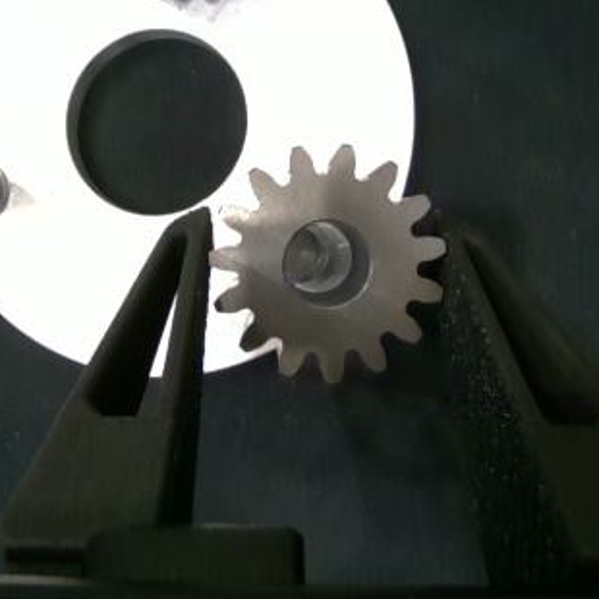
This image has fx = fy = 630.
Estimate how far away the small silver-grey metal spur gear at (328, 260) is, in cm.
10.9
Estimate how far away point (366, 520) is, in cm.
17.0
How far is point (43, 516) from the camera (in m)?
0.066
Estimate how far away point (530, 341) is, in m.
0.092
